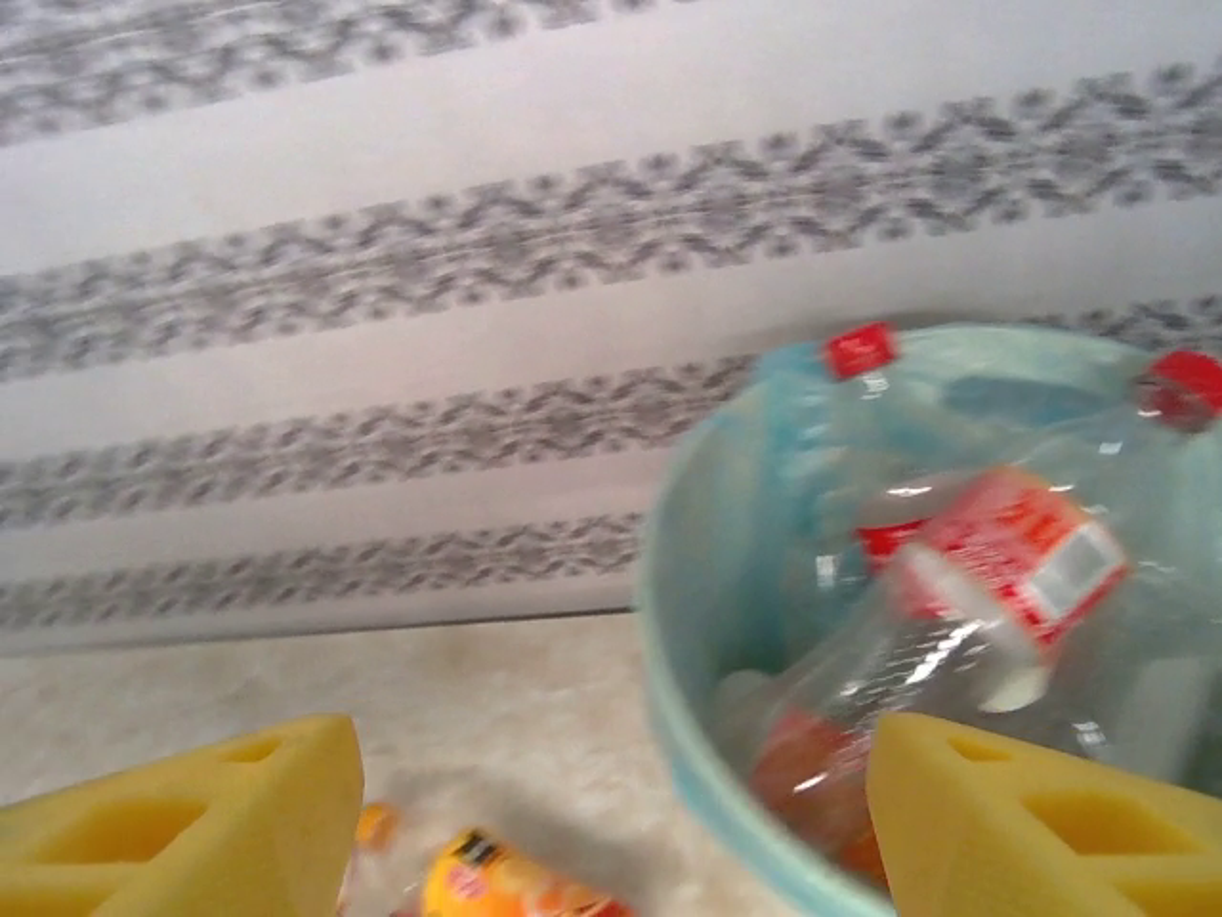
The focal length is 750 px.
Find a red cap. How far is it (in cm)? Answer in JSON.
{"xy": [867, 348], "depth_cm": 33.1}
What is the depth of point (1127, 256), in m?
0.407
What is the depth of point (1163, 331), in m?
0.442
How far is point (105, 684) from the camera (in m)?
0.686
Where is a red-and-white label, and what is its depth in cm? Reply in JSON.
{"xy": [1045, 558], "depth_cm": 25.7}
